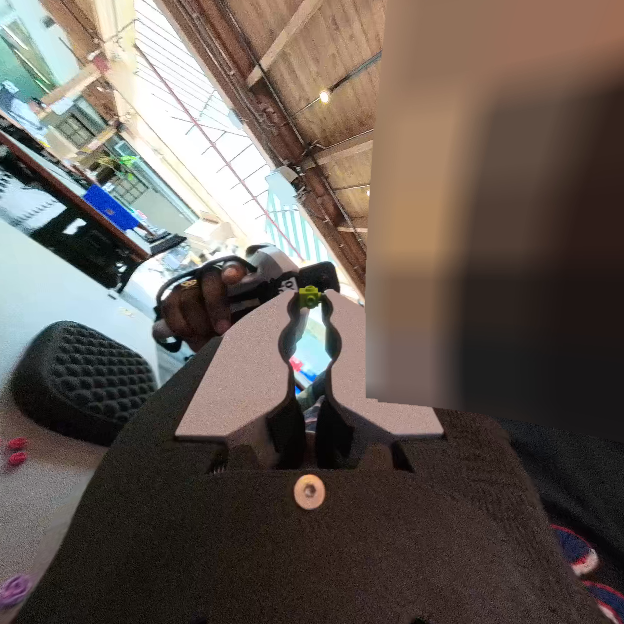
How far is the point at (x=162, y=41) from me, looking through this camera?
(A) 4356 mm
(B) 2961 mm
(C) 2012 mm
(A) 4356 mm

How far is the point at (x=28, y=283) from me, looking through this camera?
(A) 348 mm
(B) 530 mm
(A) 348 mm

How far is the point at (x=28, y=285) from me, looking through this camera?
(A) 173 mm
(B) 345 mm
(B) 345 mm

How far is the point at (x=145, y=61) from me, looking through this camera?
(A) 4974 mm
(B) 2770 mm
(A) 4974 mm

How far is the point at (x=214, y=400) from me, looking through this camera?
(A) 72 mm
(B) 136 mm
(A) 72 mm

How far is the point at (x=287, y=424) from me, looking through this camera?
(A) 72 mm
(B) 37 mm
(A) 72 mm

